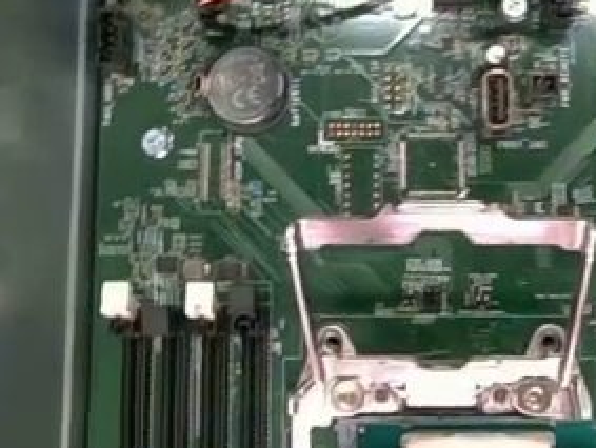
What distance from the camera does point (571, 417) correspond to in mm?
201

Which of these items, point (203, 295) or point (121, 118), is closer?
point (203, 295)

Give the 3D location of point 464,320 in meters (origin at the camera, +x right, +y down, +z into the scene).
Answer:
(0.043, 0.025, 0.212)

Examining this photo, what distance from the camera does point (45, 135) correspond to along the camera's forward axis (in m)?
0.209

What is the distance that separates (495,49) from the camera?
0.201m

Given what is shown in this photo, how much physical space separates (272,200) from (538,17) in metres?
0.085

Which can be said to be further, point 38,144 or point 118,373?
point 118,373

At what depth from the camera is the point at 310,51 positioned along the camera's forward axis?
8.69 inches

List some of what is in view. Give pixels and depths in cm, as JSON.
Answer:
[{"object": "motherboard", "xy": [441, 93], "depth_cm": 21.5}]

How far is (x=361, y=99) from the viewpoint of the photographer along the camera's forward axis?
21.8cm

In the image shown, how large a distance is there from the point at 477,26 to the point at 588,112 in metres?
0.037

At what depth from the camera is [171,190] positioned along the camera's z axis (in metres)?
0.226

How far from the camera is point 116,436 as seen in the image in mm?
225

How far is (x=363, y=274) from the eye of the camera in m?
0.217

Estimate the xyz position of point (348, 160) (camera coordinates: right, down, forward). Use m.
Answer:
(0.013, -0.017, 0.218)

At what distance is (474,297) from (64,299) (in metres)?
0.103

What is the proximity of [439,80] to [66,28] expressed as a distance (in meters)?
0.096
